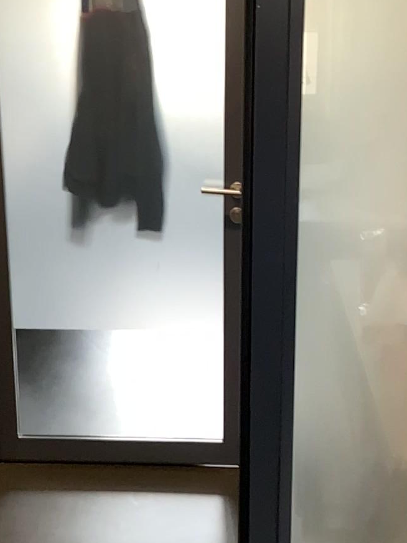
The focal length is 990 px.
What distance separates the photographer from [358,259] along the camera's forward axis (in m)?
1.47

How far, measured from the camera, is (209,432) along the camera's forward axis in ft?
12.0

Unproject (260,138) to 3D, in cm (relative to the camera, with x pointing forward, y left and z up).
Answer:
(137, -8, 18)

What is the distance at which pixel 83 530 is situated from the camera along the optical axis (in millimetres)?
3141

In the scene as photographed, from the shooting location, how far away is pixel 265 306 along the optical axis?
1.44m

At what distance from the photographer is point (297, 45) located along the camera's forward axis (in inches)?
53.8

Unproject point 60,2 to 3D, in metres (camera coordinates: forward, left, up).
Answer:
(3.22, 0.47, 0.87)

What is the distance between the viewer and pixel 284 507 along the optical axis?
156cm

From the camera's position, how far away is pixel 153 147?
131 inches

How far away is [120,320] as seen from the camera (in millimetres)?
3484

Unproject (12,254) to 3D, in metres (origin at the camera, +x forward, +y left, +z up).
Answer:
(3.42, 0.66, 0.06)

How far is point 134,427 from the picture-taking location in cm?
379
